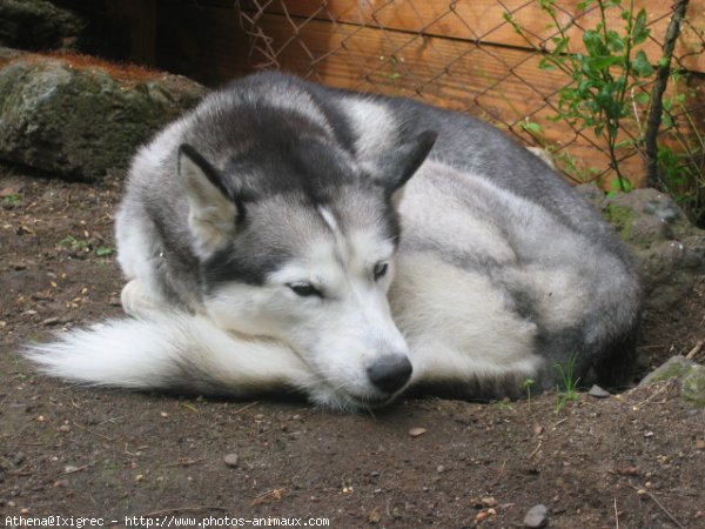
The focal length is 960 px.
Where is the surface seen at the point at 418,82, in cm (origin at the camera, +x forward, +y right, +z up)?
(647, 45, 123)

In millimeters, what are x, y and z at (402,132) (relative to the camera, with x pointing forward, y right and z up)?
(4664, 244, 645)

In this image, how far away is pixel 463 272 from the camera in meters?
3.75

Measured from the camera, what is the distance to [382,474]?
299 centimetres

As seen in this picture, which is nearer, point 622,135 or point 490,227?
point 490,227

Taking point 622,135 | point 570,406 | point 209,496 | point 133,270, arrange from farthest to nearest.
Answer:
1. point 622,135
2. point 133,270
3. point 570,406
4. point 209,496

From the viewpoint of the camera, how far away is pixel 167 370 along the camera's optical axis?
3.38 m

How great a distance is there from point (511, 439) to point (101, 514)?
1.35 meters

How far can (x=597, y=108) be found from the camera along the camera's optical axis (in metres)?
5.01

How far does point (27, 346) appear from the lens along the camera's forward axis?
3.81 m

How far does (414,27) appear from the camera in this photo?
6.43m

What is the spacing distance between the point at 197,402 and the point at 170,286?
2.13ft

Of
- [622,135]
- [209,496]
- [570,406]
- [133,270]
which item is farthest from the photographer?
[622,135]

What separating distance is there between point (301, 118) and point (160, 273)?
0.87 metres

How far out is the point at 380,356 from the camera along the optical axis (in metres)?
3.17

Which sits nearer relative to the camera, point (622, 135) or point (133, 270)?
point (133, 270)

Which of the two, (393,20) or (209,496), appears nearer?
(209,496)

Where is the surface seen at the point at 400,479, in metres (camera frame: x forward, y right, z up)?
(2.97, 0.15, -0.67)

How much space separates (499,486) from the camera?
292 cm

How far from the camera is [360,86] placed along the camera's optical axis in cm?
670

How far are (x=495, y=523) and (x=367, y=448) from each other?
562 millimetres

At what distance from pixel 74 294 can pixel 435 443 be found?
212cm

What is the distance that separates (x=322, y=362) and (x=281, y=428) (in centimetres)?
26
